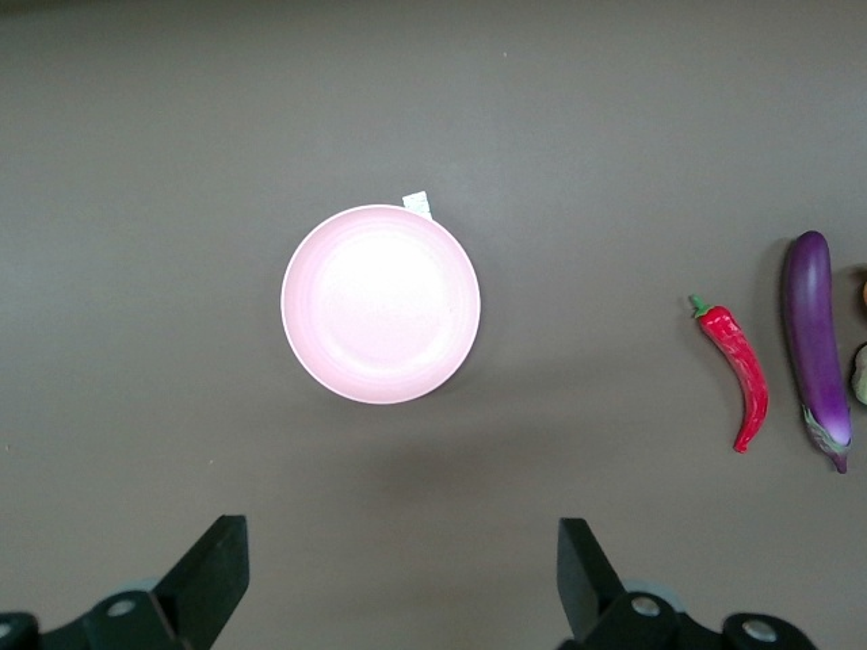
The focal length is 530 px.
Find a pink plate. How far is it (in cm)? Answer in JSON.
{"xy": [381, 304], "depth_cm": 53.9}
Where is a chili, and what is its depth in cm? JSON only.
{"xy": [751, 383], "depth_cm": 53.2}
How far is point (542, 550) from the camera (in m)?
0.571
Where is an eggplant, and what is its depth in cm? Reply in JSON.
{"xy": [817, 347], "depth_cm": 51.4}
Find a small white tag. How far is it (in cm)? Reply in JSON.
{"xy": [417, 205], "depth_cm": 53.4}
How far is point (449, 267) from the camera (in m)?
0.530
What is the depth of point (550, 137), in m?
0.524
